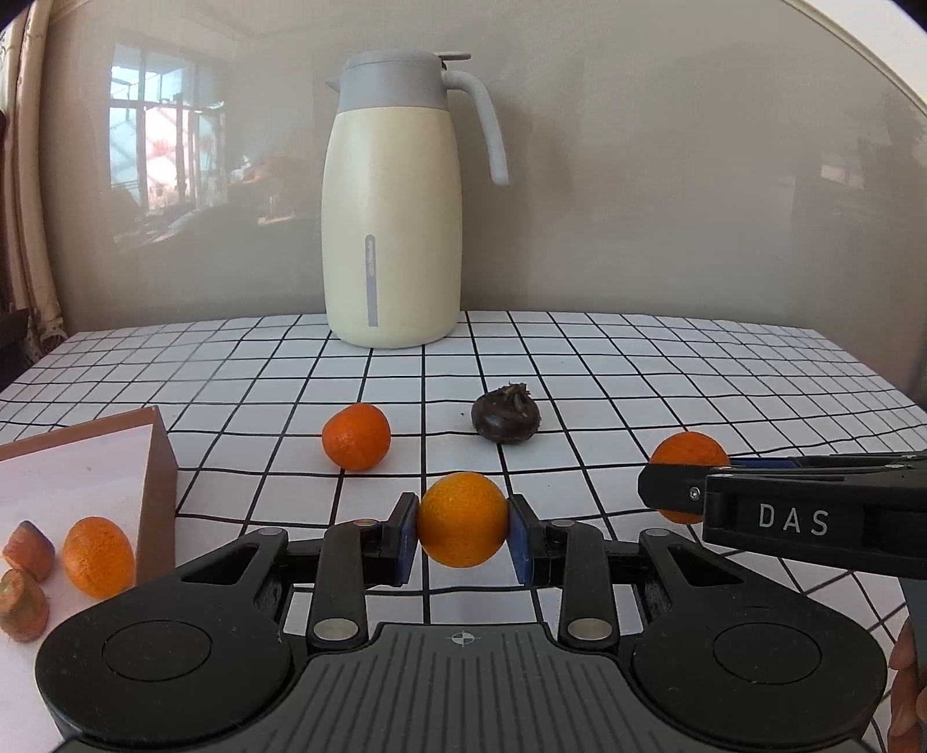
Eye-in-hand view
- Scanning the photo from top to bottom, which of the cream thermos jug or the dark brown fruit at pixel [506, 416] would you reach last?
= the dark brown fruit
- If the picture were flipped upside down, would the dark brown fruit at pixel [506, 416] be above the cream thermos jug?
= yes
